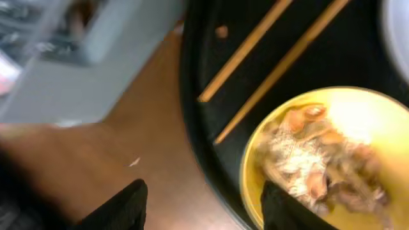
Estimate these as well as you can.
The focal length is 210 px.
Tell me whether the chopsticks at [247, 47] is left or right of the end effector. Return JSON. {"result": "right"}
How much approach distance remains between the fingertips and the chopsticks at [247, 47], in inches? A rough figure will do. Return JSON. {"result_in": 5}
